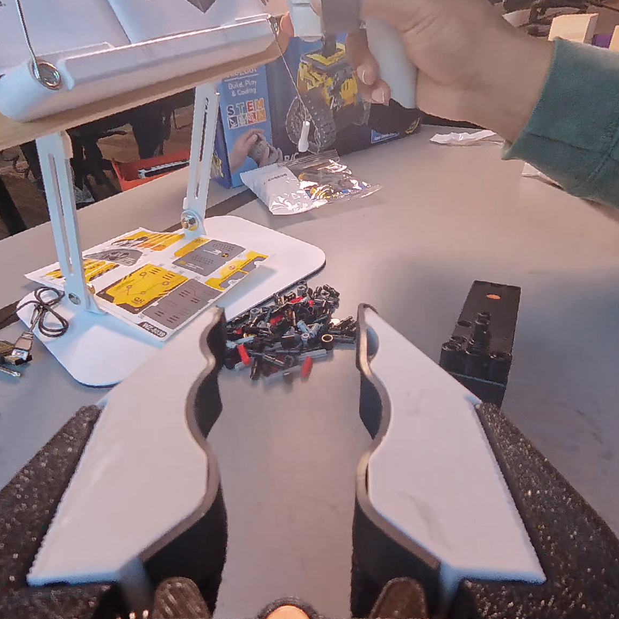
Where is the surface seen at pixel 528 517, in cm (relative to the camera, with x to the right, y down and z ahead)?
(3.6, 3.4, 6.8)

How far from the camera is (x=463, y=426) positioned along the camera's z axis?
0.087 metres

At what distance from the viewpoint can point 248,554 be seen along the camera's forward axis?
17.5 cm

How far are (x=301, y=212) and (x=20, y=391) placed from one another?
11.74 inches

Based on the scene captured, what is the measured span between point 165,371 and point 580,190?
32.5 centimetres

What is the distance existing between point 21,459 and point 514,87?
1.221 ft

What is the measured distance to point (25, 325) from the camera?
1.095ft

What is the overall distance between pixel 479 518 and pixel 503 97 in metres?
0.309

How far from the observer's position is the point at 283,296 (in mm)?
344

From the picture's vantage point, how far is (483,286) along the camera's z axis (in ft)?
0.764

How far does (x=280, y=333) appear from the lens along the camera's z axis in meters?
0.289

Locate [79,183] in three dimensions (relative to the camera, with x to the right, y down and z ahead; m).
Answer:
(-1.168, -0.618, 2.260)

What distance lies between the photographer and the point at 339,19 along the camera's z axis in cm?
30.3

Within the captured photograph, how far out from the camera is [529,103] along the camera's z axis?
0.302m

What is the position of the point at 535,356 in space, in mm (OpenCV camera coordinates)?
(139, 31, 268)

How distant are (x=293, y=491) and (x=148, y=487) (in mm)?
142

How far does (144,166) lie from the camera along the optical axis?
211.3 cm
